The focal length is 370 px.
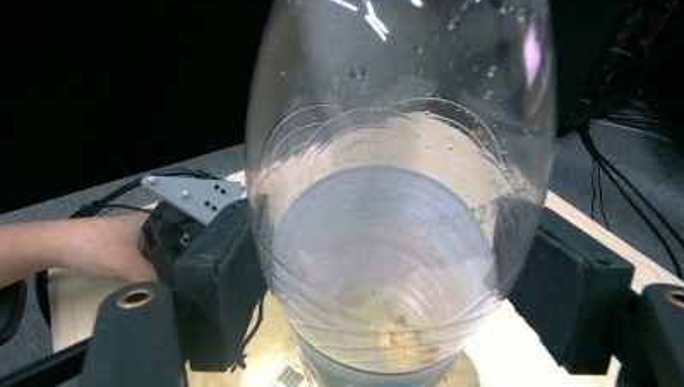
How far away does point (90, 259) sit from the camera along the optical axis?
1.105 ft

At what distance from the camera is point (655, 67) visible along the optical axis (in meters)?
1.726

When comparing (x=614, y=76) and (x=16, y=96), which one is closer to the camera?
(x=16, y=96)

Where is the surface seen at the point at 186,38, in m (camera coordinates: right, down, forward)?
(-0.370, -0.369, 0.890)

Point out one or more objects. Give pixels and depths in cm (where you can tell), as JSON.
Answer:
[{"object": "bottle", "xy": [398, 161]}, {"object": "tub", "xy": [465, 379], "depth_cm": 20.7}]

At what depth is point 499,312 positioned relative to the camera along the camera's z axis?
38.6 centimetres

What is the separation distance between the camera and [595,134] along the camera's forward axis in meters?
1.691

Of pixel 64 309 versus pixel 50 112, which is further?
pixel 50 112

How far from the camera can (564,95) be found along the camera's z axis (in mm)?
1622

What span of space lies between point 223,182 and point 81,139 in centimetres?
80.0

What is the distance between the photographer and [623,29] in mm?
1582

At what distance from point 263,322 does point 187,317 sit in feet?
0.862

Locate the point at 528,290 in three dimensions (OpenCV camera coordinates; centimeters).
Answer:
(4.2, 2.2, 8.3)

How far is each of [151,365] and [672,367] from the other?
2.77 inches

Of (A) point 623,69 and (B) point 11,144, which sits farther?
(A) point 623,69

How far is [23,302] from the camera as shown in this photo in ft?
1.127

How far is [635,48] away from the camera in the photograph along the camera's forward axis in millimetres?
1650

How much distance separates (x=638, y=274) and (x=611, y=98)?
1.709m
